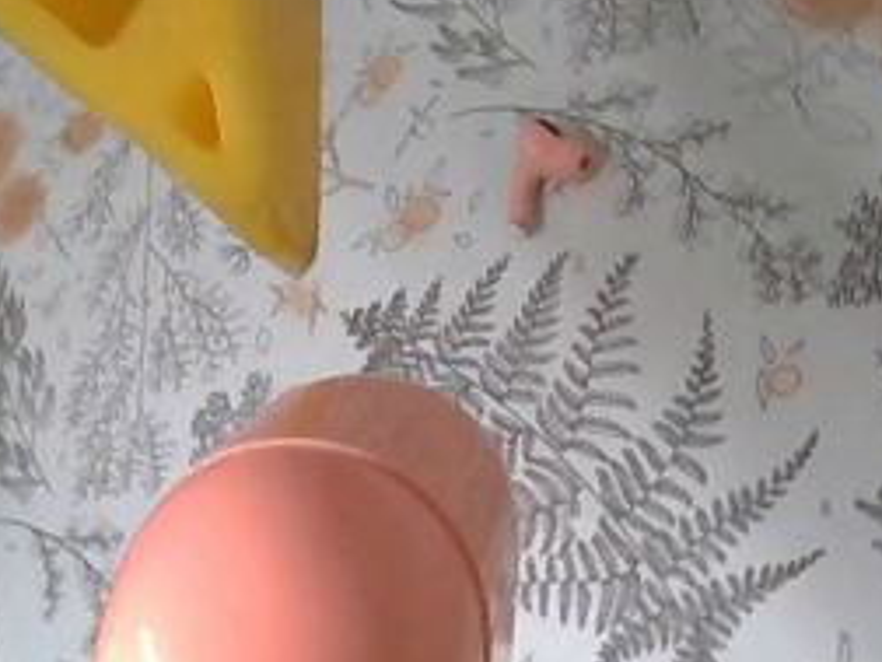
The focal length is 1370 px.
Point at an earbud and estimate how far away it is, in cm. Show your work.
Position in the image: (561, 155)
Edges: (509, 197), (576, 130)
Apparent size = √((576 - 509)² + (197 - 130)²) = 95 px
True size ≈ 2.5 cm
Distance from the camera = focal length · true size / apparent size = 1370 · 2.5 / 95 = 36.1 cm
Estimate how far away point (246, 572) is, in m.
0.070
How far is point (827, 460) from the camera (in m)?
0.307
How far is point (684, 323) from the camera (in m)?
0.340
